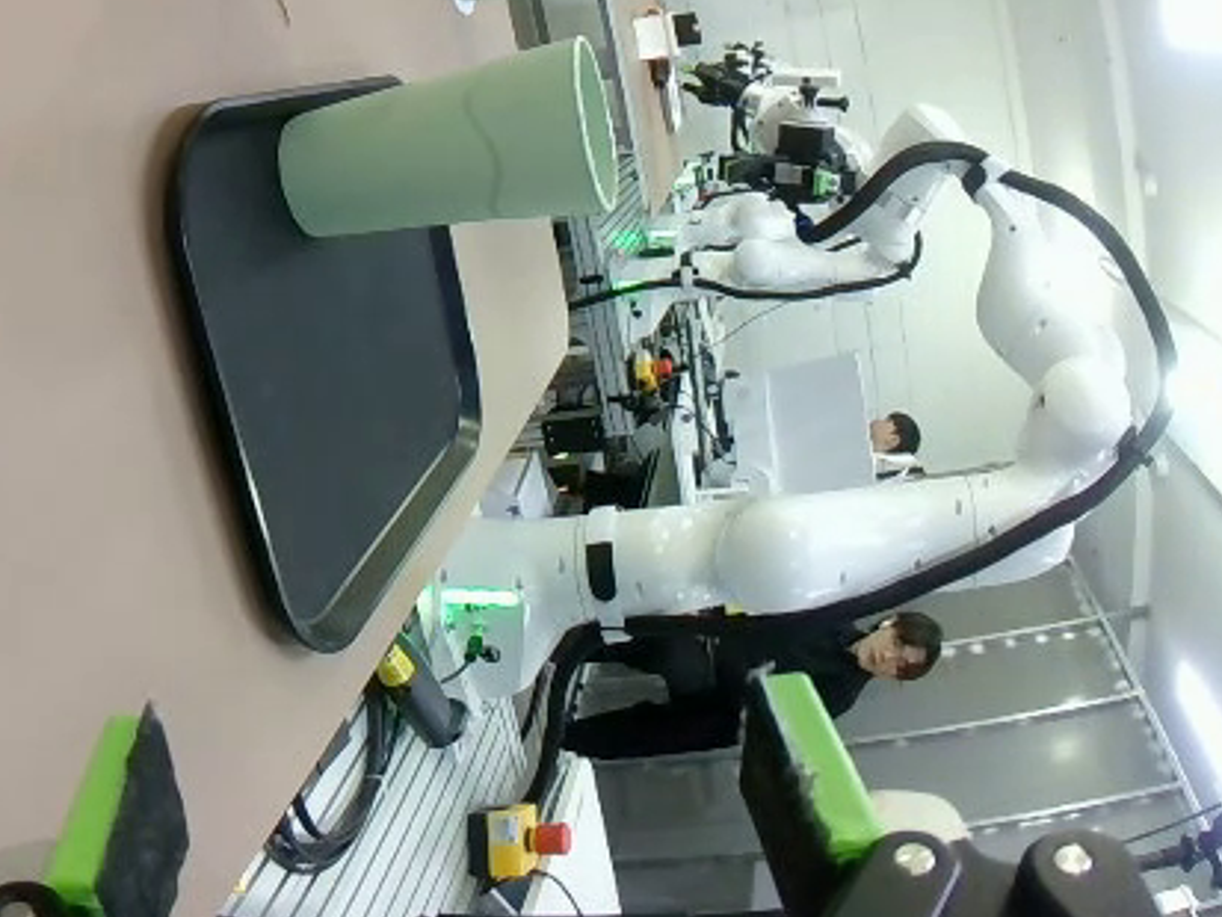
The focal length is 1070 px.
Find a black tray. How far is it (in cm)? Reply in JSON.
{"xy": [335, 338], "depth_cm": 57.0}
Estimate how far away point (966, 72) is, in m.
4.968
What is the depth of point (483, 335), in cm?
84.8
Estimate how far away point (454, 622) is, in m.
1.011
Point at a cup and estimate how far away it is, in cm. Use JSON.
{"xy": [492, 140], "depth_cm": 48.6}
